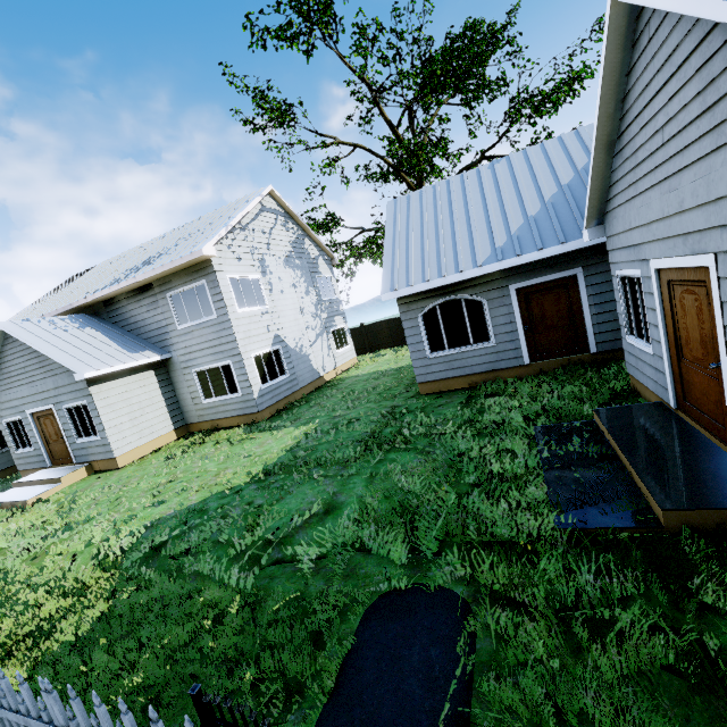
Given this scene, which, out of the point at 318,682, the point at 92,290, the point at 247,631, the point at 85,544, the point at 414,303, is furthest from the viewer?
the point at 92,290

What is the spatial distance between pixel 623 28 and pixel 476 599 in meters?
6.84

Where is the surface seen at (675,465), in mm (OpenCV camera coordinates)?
(3683, 1201, 4293)

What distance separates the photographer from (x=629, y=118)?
16.5ft

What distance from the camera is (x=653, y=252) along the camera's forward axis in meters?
5.09

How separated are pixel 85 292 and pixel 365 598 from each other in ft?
54.9

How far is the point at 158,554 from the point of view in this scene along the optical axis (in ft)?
21.1

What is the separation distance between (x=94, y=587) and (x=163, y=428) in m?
9.02

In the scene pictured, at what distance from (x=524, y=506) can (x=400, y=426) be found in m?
4.56

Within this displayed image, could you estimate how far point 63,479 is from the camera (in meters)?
12.0

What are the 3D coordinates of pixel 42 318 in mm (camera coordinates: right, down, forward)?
(-11994, -1677, 13586)

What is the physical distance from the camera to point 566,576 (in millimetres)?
3670

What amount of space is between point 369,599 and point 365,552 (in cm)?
88

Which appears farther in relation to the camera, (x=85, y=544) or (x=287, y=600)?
(x=85, y=544)

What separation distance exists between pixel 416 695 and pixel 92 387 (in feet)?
43.0

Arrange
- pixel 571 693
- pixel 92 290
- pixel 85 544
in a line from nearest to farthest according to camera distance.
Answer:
pixel 571 693
pixel 85 544
pixel 92 290

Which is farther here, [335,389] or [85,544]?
[335,389]

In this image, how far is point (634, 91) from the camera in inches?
186

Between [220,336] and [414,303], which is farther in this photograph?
[220,336]

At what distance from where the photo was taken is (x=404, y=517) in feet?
17.4

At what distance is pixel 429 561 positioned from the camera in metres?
4.61

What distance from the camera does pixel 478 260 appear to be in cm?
966

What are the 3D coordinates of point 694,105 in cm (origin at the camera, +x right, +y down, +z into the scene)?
(323, -252, 355)
